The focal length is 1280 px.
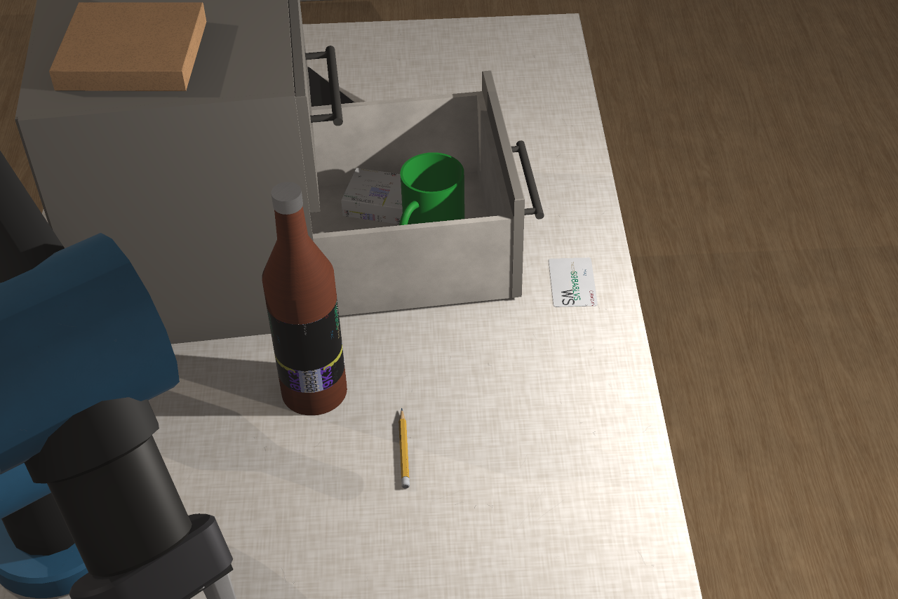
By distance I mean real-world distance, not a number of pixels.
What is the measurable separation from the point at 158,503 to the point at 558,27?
137.1 cm

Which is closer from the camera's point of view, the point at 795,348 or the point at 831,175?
the point at 795,348

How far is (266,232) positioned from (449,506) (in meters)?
0.366

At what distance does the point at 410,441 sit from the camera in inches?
55.99

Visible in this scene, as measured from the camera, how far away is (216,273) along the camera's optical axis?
4.796 ft

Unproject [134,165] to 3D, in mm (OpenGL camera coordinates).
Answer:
(-330, 141, -1339)

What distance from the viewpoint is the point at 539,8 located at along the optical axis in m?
3.169

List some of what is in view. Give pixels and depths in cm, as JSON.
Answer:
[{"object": "card", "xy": [572, 282], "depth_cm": 159.5}]

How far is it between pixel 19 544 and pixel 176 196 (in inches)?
15.51

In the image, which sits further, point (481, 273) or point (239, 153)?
point (481, 273)

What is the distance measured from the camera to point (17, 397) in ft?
2.407

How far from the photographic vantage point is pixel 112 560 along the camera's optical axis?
0.783m

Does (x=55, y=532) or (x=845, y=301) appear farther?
(x=845, y=301)

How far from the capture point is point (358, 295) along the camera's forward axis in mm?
1533

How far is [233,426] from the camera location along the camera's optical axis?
1.442 m

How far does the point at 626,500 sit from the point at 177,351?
56.1cm

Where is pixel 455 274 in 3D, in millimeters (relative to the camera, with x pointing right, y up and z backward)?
(8, 30, -1529)

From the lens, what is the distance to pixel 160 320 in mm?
770
